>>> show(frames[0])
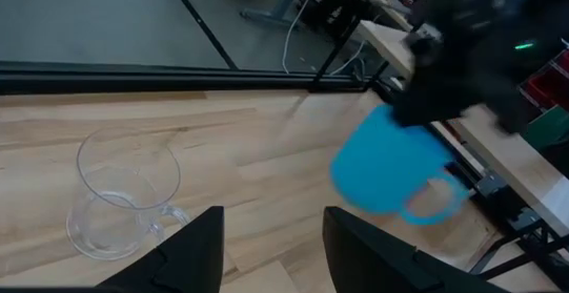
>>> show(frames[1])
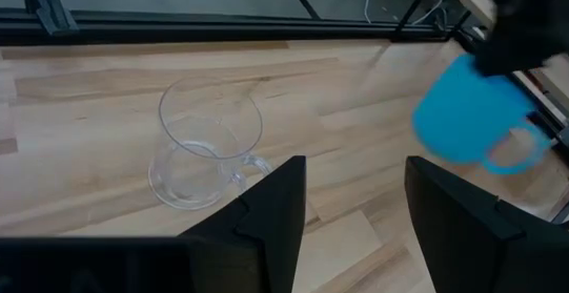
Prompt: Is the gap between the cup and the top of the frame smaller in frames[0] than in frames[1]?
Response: No.

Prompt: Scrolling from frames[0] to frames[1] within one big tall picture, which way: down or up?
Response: Down.

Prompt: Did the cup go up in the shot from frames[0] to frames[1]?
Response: Yes.

